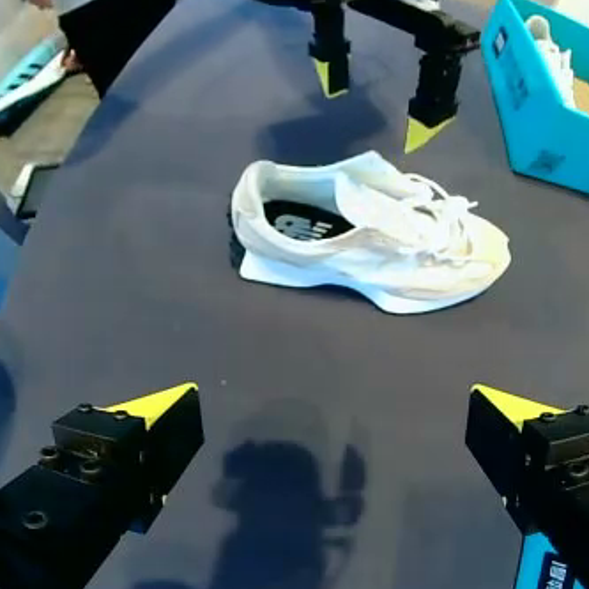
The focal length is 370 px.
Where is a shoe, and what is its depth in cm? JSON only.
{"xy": [372, 229], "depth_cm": 29.9}
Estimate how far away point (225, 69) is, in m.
0.519
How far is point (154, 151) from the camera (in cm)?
43.8
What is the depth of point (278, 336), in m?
0.357
